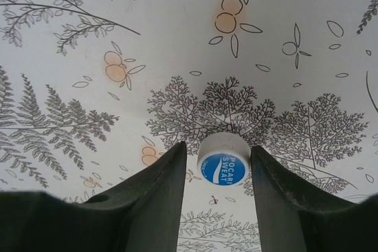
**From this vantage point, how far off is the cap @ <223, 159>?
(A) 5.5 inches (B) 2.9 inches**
(A)

